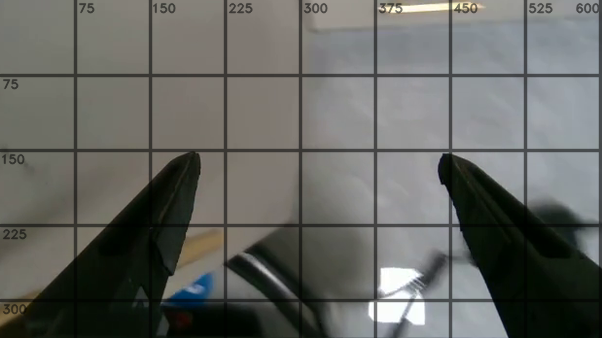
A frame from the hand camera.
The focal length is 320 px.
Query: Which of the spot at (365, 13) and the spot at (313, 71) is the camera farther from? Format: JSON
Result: {"answer": "spot at (313, 71)"}
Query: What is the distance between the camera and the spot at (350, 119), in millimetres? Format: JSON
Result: {"answer_mm": 755}
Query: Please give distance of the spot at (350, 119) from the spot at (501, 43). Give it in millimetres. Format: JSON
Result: {"answer_mm": 377}
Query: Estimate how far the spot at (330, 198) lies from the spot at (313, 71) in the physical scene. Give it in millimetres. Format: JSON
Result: {"answer_mm": 310}
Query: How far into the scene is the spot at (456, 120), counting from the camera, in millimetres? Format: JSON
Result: {"answer_mm": 724}
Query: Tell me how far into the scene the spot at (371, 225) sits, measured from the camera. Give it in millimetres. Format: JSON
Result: {"answer_mm": 739}
